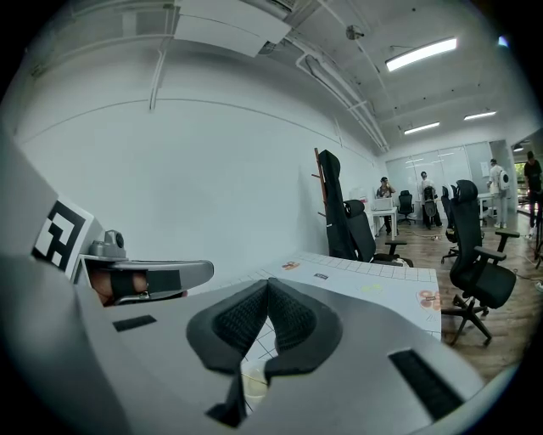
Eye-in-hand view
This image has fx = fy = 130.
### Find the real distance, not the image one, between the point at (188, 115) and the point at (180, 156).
About 35.2 cm

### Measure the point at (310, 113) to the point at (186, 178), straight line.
About 186.0 cm

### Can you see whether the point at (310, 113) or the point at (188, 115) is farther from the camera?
The point at (310, 113)

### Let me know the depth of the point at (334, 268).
About 73.5 cm

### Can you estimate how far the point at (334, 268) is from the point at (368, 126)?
About 324.3 cm

